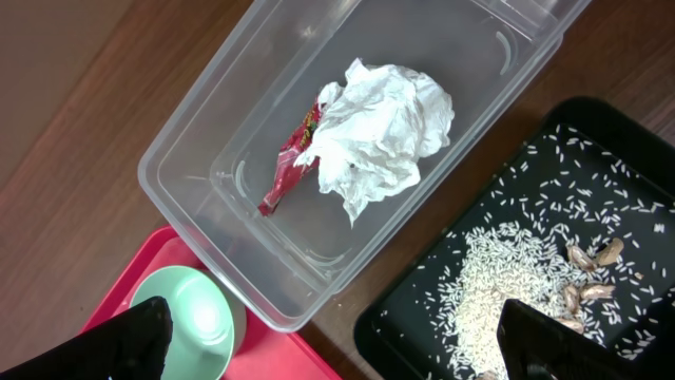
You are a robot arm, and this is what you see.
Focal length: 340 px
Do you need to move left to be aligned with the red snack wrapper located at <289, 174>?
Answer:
yes
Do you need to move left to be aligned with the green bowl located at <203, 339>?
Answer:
yes
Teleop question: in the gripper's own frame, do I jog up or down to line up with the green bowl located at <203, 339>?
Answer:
down
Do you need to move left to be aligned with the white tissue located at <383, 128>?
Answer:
no
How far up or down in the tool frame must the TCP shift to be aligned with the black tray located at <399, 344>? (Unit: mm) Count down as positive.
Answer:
189
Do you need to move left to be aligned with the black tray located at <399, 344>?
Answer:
no
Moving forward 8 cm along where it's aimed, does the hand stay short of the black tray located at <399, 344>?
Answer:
yes
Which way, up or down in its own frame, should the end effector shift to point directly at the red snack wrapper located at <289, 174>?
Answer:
down
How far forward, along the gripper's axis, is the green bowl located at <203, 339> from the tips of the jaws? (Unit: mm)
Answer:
180
